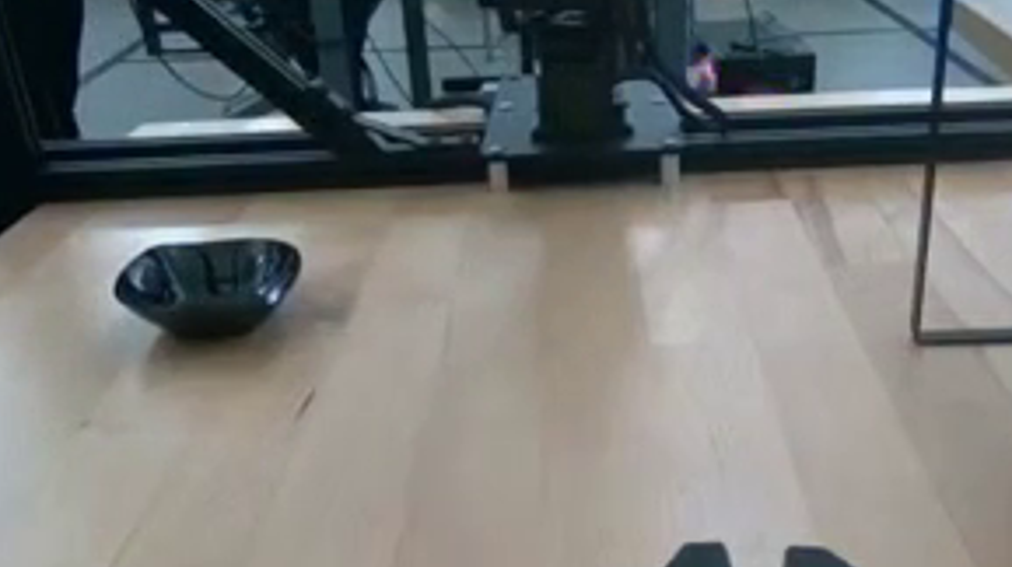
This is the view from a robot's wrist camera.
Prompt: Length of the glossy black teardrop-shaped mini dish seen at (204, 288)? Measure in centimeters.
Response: Approx. 8.3 centimeters

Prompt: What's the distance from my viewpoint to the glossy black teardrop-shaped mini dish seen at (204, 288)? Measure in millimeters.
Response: Approx. 571 millimeters

